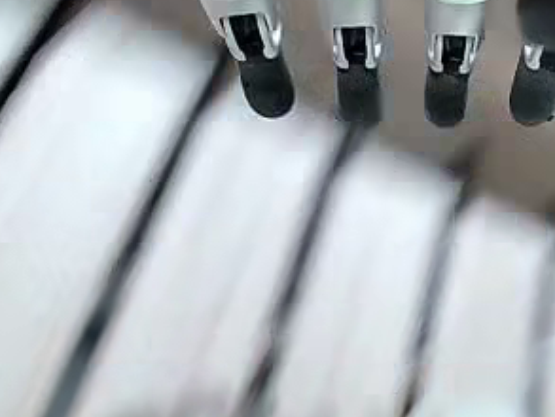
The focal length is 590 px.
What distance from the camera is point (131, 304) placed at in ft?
0.977

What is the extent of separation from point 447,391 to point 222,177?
173 millimetres

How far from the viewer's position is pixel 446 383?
12.72 inches

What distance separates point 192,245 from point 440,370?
15.3 cm

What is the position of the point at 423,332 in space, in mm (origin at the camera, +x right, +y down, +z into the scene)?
(84, 73, 333)

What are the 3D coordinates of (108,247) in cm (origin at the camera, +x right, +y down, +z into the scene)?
(-7.7, 2.0, 30.7)

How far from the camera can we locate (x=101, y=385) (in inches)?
11.03

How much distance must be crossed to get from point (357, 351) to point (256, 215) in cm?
9.2

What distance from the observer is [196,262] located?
0.315 meters

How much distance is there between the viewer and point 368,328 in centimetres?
32.5

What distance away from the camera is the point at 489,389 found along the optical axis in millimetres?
329

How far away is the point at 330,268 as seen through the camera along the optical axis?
33.5cm

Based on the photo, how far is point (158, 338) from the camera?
0.966ft

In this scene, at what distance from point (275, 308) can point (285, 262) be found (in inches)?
1.04

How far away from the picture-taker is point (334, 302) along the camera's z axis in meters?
0.326

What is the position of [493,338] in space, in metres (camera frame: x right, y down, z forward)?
(0.132, 0.081, 0.345)
